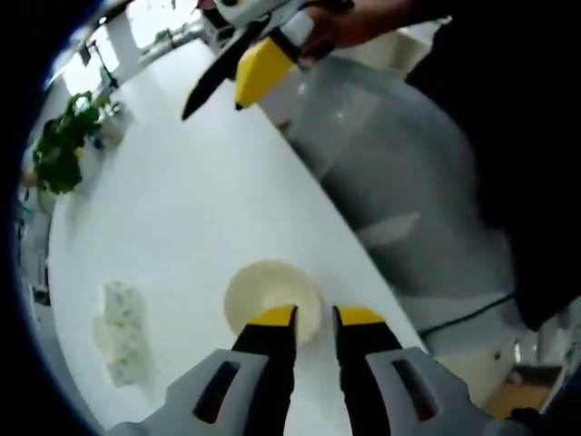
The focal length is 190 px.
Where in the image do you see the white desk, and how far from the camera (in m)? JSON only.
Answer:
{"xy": [182, 200], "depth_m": 0.264}

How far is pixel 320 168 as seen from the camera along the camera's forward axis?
294mm

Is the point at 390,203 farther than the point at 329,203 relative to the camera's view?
No

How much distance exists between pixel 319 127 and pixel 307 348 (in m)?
0.304

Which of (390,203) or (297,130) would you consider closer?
(390,203)

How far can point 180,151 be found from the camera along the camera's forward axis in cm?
30.3

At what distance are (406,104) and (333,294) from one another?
245 mm

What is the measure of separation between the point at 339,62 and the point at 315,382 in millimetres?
415

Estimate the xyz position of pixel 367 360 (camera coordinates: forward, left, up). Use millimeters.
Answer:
(58, -22, -52)

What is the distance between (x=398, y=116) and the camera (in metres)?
0.187

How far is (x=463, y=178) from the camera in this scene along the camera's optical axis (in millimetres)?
156

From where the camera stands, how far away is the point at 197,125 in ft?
1.076

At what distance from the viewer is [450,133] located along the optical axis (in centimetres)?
15.1

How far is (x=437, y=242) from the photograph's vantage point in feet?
0.644

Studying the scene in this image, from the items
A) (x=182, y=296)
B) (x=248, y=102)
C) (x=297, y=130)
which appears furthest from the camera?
(x=297, y=130)

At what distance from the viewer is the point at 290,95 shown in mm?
886

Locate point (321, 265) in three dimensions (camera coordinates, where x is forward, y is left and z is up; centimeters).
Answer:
(23.7, -1.4, -5.2)

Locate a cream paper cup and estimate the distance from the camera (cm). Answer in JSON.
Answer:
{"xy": [270, 300], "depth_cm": 13.9}

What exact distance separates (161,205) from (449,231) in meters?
0.429
